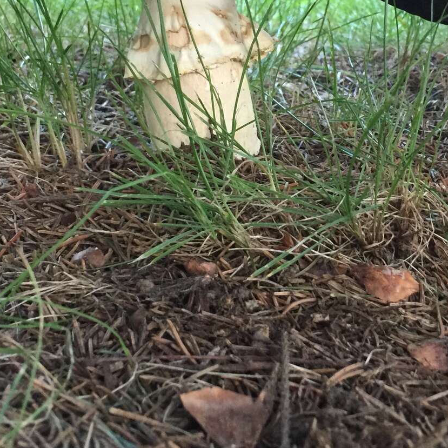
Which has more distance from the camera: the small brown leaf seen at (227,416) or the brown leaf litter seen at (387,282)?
brown leaf litter
